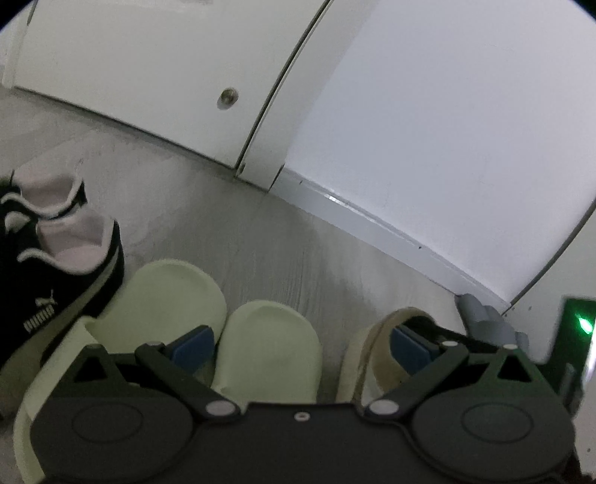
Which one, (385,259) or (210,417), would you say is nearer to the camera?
(210,417)

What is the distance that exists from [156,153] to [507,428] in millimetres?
540

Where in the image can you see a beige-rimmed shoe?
(373, 336)

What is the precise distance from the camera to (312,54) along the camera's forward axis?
38.1 centimetres

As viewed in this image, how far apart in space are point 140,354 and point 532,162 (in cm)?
68.8

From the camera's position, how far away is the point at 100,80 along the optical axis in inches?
15.57

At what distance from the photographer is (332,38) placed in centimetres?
36.3

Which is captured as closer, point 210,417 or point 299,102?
point 210,417

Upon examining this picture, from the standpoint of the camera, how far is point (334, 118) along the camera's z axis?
44.6 cm

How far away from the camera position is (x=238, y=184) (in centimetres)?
48.2

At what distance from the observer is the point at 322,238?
47.5 cm

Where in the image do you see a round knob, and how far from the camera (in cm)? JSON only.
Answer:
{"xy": [227, 97], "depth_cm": 42.6}

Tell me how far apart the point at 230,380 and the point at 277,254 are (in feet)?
0.69

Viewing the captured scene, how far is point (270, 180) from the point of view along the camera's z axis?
0.50 m

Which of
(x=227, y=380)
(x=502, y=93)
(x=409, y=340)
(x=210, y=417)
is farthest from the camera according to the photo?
(x=502, y=93)

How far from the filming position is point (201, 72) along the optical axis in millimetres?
402

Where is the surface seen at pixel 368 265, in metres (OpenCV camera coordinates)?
(0.125, 0.041, 0.481)

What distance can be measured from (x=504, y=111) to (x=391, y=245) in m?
0.38

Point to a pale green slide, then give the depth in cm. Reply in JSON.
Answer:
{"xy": [272, 355], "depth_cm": 22.9}

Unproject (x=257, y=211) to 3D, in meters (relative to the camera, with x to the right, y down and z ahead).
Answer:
(-0.064, -0.048, 0.441)
